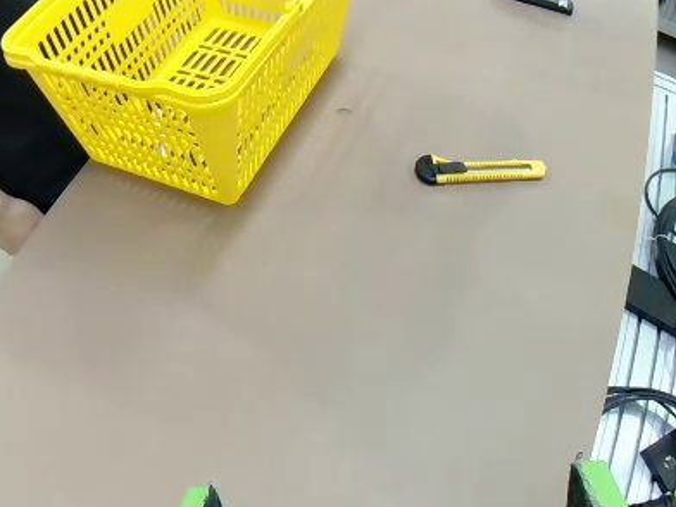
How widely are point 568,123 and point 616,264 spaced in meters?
0.202

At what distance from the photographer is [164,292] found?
0.581 metres

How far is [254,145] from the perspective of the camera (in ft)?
1.956

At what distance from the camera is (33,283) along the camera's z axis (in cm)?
58.5

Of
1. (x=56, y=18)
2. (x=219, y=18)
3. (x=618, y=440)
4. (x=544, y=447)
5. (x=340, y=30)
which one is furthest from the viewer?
(x=219, y=18)

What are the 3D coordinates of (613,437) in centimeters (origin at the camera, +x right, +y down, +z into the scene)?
(31.1, 20.5, 63.8)

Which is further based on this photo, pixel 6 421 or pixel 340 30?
pixel 340 30

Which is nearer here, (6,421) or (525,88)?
(6,421)

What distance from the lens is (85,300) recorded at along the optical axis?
0.575 m

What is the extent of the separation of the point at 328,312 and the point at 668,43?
238.5 centimetres

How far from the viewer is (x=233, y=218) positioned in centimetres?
62.9

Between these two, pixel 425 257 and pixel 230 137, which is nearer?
pixel 230 137

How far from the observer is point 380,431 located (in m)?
0.510

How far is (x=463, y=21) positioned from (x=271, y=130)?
361 millimetres

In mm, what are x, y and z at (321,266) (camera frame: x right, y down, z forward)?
(-16, 12, 598)

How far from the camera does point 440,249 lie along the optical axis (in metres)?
0.611

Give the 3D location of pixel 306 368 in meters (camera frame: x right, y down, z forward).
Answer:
(-0.028, 0.100, 0.542)

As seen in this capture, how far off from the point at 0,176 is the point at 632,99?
34.51 inches

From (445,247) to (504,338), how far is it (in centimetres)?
11.0

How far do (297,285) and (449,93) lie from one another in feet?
1.043

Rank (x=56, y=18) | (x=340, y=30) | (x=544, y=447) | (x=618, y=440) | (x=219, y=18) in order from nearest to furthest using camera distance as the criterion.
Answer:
(x=544, y=447) → (x=56, y=18) → (x=618, y=440) → (x=340, y=30) → (x=219, y=18)

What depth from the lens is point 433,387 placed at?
532mm

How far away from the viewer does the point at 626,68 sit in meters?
0.782
